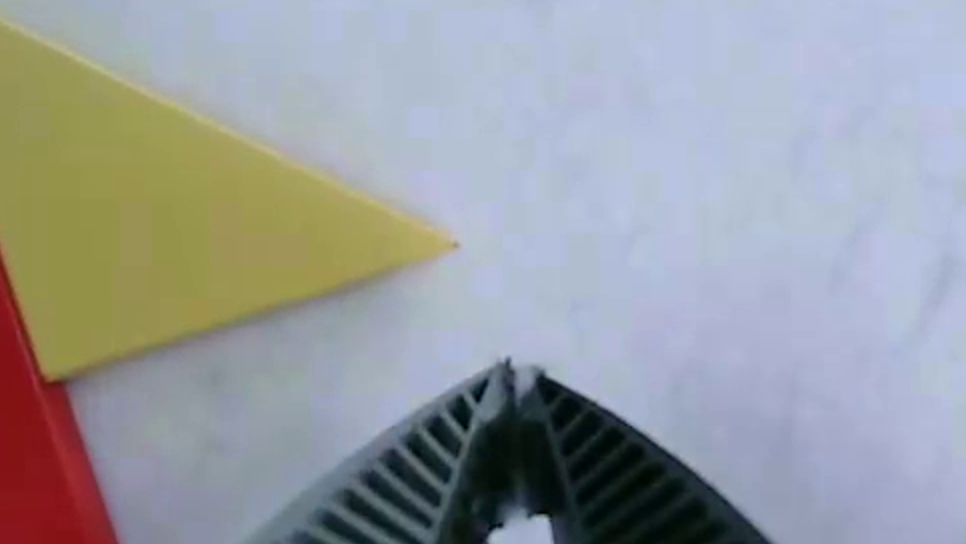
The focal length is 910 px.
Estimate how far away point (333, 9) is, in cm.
14.6
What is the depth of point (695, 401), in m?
0.151
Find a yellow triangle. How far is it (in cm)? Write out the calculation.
Pixel: (149, 225)
Endpoints: (62, 377), (191, 114)
Span in the image = √((191 - 62)² + (377 - 114)²) = 293 px
Real span ≈ 4.4 cm
Distance = focal length · real span / span in the image = 910 · 4.4 / 293 = 13.7 cm
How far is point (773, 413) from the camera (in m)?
0.153
